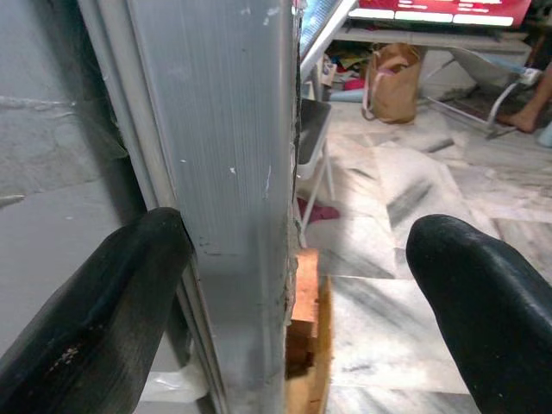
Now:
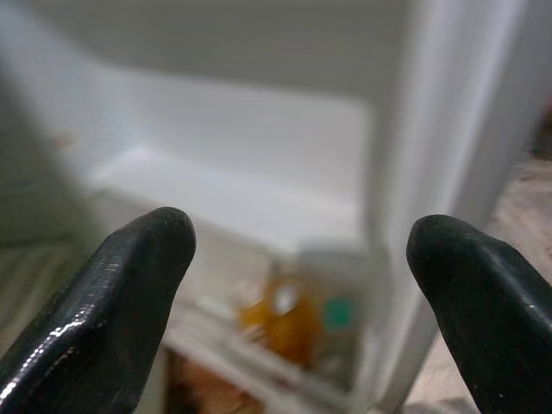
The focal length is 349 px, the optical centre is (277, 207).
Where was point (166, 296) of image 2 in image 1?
on the gripper
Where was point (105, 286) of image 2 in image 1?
on the gripper
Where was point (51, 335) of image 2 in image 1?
on the gripper
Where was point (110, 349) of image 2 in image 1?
on the gripper
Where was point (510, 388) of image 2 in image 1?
on the gripper
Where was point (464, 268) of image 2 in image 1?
on the gripper
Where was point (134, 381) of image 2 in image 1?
on the gripper
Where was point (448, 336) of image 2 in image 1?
on the gripper
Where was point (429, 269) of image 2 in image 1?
on the gripper
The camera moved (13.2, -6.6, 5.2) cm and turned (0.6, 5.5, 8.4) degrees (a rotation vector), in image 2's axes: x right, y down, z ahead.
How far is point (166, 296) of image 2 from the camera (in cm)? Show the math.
In image 1: it moves with the camera, so can't triangulate
Depth ≈ 8.6 cm
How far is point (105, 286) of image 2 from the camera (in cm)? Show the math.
In image 1: it moves with the camera, so can't triangulate
Depth ≈ 6.2 cm
